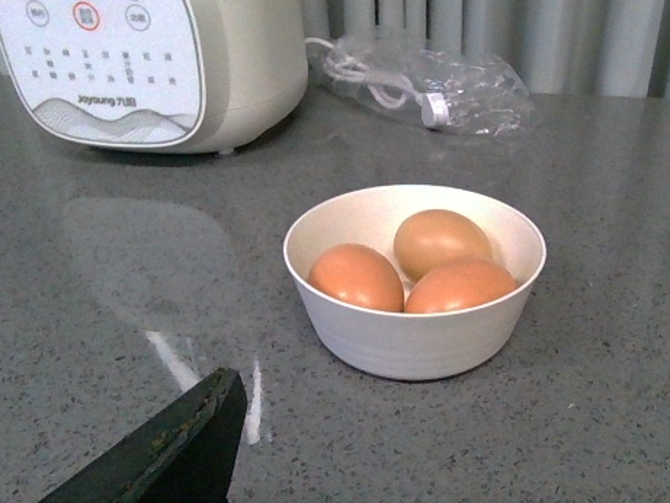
[request] is it lined up with the egg @ [352, 272] within 3 cm or not
(Y/N)
[reply] N.
[request] What lateral offset separates the bowl @ [394, 345] from the gripper's fingertips? Give it in centimetres.
[reply] 2.0 cm left.
[request] What forward distance along the gripper's pointing direction separates the fingertips from the bowl @ [394, 345]? Give it in centimetres.
[reply] 10.8 cm.
[request] Teleop check — nudging the hand 9 cm forward, would it still be short of the egg @ [352, 272]? (Y/N)
[reply] Y.
